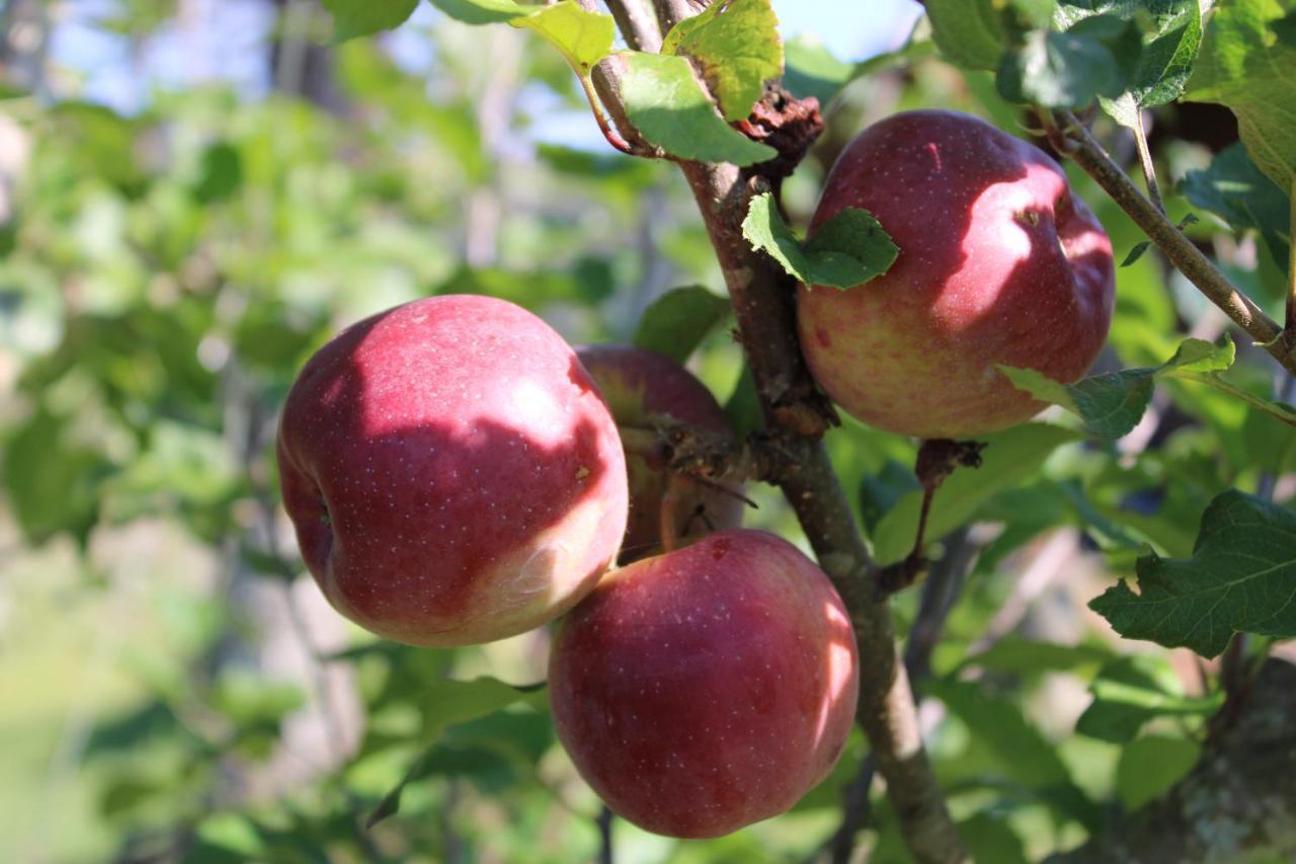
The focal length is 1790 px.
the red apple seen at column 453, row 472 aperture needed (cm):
7.9
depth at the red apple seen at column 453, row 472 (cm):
39.4
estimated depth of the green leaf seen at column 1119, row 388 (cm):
35.9
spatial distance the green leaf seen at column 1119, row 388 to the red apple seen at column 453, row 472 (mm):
143
